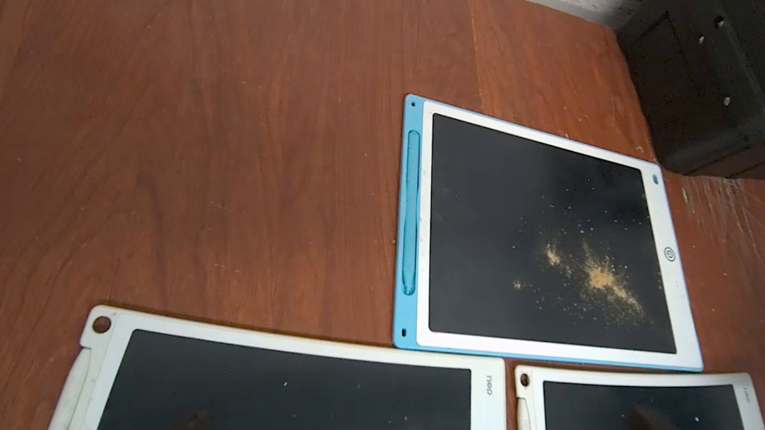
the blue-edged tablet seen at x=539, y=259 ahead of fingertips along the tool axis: 22.1 cm
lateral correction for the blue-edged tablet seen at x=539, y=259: right
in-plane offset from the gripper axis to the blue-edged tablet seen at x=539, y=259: right 9.6 cm, then down 12.1 cm
